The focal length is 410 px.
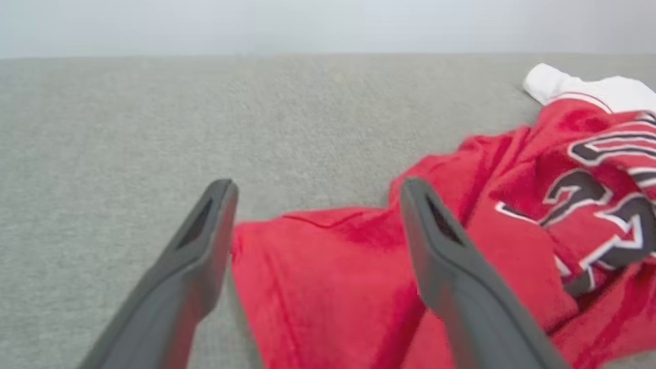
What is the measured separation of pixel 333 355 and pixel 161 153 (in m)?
0.16

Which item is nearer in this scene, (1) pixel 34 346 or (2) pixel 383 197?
(1) pixel 34 346

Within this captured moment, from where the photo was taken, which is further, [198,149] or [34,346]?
[198,149]

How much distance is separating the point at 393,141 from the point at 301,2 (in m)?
0.41

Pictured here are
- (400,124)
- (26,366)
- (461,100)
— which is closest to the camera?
(26,366)

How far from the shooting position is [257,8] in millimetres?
581

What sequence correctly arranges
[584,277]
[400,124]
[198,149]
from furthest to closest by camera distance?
1. [400,124]
2. [198,149]
3. [584,277]

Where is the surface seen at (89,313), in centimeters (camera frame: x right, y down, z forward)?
(-10.1, 5.5, 17.3)

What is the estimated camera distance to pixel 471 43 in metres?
0.71

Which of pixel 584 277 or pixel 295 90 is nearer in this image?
pixel 584 277

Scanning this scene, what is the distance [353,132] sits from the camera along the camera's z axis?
27.5cm

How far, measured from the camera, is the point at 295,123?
277 mm

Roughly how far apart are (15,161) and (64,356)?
133mm

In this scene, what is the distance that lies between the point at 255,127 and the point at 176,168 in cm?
6.0

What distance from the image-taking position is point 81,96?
0.932 feet

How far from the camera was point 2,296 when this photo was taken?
0.17 meters

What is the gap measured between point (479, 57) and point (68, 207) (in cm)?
37.4

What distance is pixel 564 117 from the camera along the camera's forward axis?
256 mm

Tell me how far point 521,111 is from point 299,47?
40.4 cm

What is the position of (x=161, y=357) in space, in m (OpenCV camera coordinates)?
(-0.026, 0.027, 0.064)

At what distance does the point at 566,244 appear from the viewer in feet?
0.60

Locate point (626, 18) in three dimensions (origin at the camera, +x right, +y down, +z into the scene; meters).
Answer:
(0.545, -0.302, 0.742)

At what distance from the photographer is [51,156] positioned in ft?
0.77
